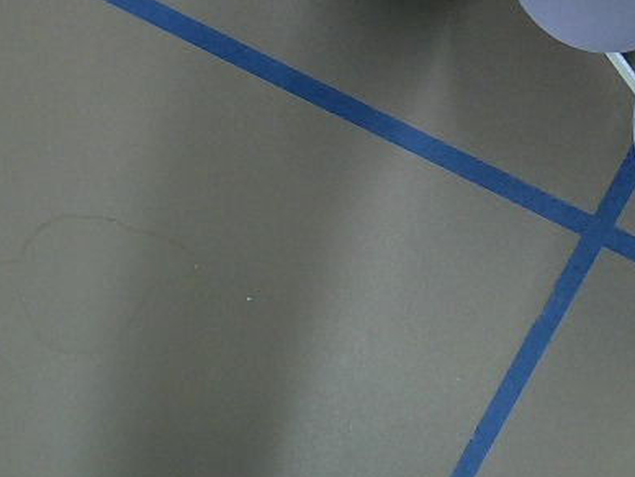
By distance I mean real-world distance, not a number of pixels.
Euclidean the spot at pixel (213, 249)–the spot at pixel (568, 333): 16.3 cm
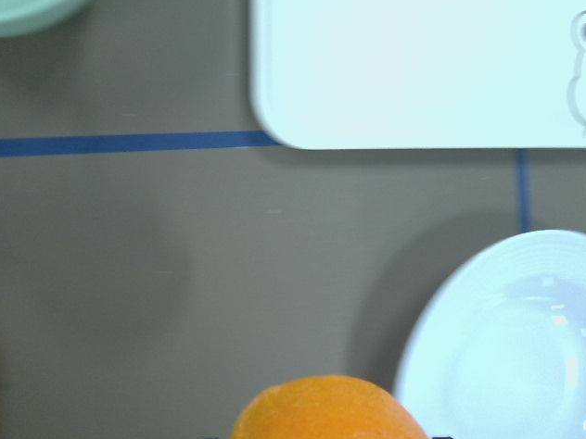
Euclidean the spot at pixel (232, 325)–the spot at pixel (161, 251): 6.3 cm
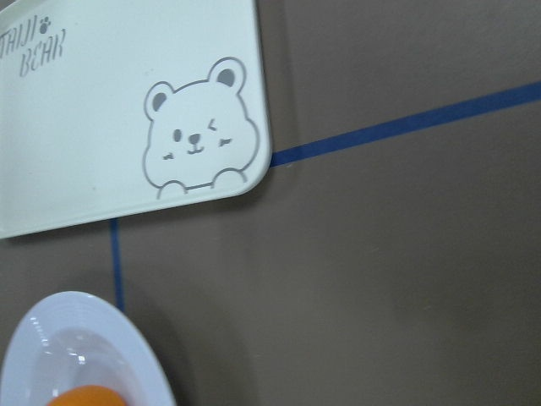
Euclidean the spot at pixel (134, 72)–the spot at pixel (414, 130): 25.3 cm
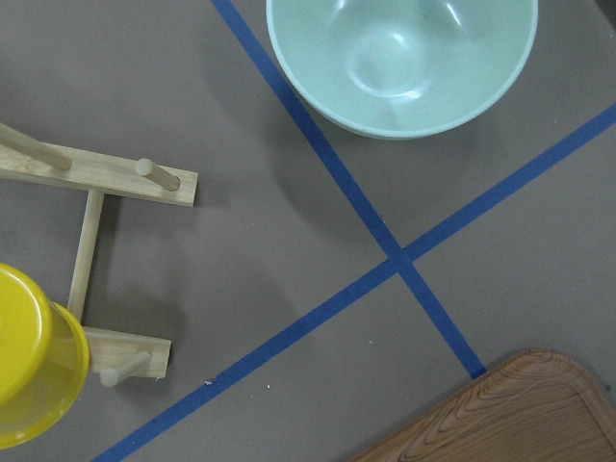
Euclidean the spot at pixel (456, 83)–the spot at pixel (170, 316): 21.5 cm
